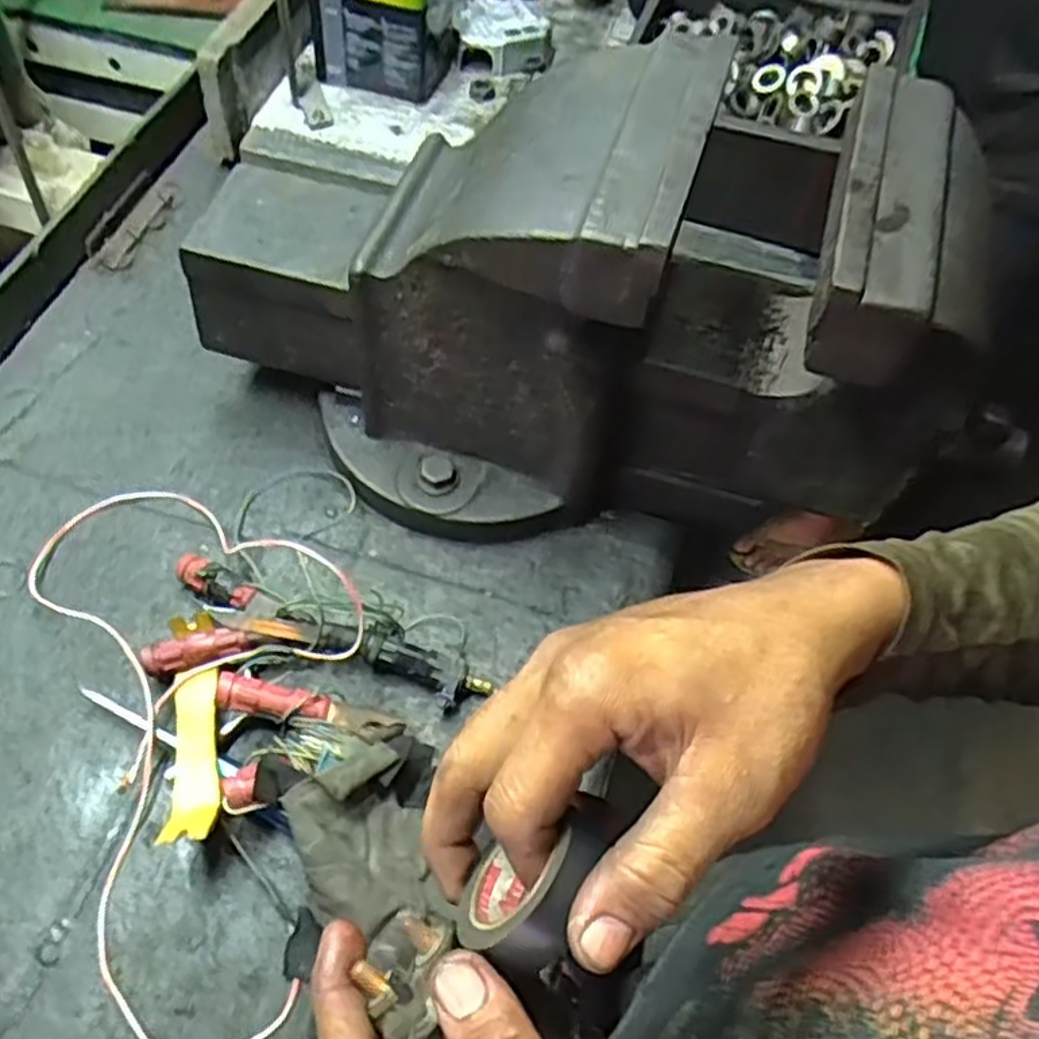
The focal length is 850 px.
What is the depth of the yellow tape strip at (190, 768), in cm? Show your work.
Endpoints: (209, 668), (187, 840)
True size ~ 10.8 cm
Size in pixels = sqrt((209 - 187)**2 + (840 - 668)**2) = 173 px
Distance = focal length * true size / size in pixels = 850 * 10.8 / 173 = 53.1 cm
